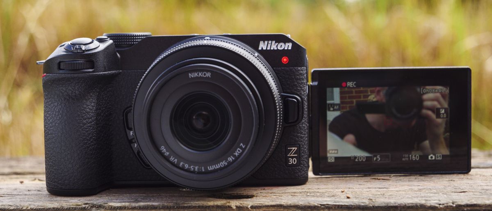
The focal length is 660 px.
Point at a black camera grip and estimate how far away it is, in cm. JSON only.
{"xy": [78, 130], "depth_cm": 30.9}
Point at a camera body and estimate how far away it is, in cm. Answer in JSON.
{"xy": [115, 120], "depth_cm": 32.5}
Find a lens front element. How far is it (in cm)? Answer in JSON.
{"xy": [201, 121], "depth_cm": 30.4}
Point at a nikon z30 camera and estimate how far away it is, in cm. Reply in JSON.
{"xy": [240, 115], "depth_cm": 29.2}
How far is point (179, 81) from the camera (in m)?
0.294
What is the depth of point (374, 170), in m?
0.344
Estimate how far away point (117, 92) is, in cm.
32.4
